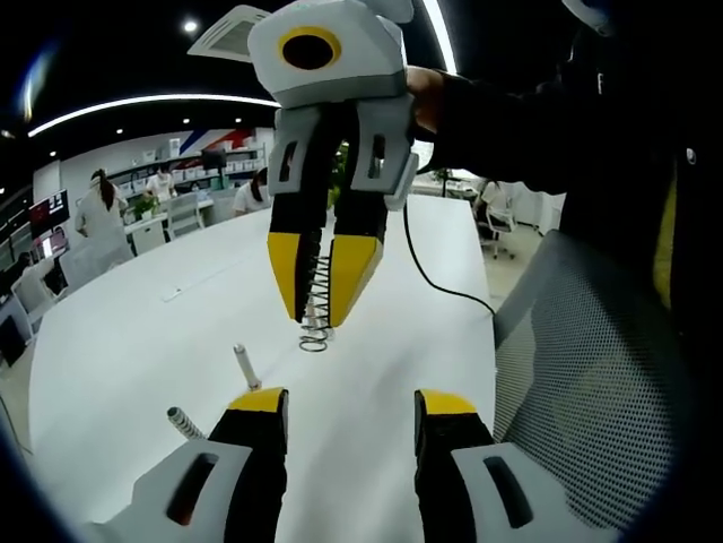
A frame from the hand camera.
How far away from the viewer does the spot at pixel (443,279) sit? 44.7 cm
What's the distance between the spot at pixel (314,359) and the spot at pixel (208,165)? 428.6 cm
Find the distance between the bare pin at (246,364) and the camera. 20.4 cm
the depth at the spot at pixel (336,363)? 26.1 cm
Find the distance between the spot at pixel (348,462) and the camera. 15.4 cm
